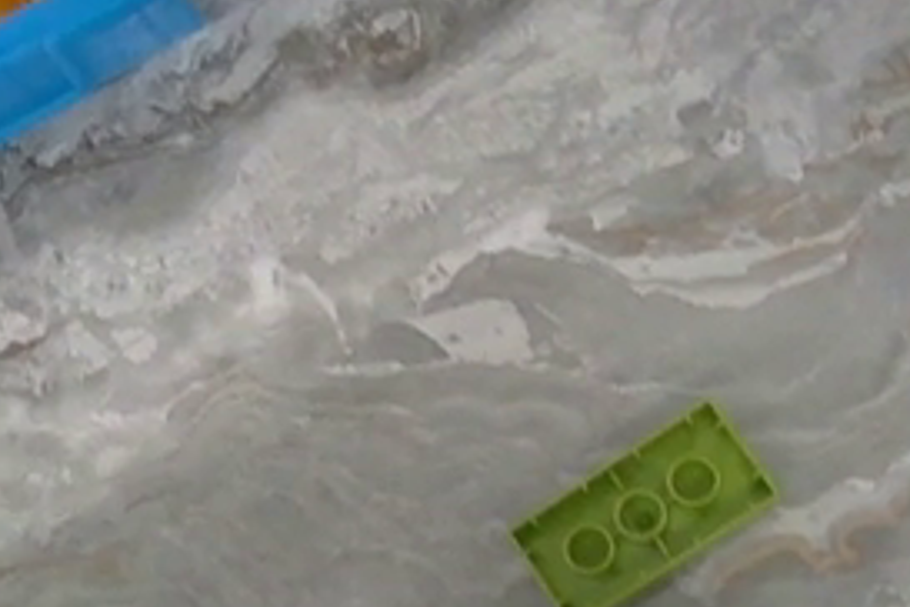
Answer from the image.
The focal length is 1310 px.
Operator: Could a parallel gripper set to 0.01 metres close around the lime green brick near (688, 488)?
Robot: No.
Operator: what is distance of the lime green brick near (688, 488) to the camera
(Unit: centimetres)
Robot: It's roughly 33.8 centimetres from the lens.
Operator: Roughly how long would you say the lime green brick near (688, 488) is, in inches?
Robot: My estimate is 2.5 inches.
